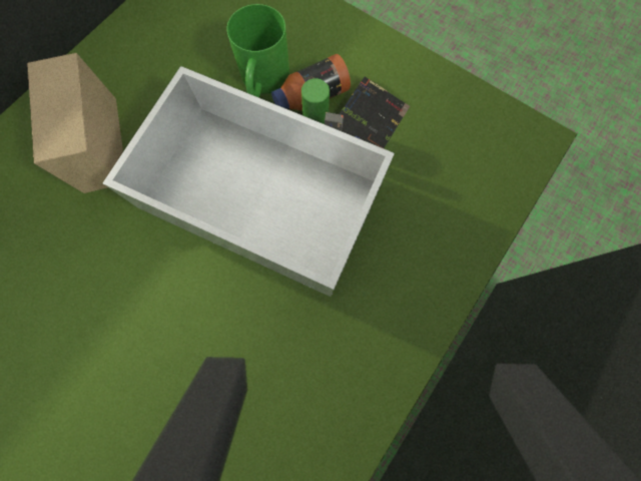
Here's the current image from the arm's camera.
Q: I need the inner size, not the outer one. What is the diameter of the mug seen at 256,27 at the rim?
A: 74 mm
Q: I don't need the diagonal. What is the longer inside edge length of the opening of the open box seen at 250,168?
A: 275 mm
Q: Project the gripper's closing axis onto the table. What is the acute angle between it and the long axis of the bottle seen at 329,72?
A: 30 deg
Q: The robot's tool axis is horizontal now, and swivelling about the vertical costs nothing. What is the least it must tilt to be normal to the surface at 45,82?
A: 90 deg
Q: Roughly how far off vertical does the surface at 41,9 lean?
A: 0 deg
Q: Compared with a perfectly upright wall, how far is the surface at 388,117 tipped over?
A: 80 deg
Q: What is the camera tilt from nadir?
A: 15 deg
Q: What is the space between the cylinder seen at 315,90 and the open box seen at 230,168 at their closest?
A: 23 mm
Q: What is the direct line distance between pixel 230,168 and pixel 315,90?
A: 156 mm
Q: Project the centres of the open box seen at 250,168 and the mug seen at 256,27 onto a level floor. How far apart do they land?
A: 200 mm
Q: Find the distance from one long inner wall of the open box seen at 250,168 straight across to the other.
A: 161 mm
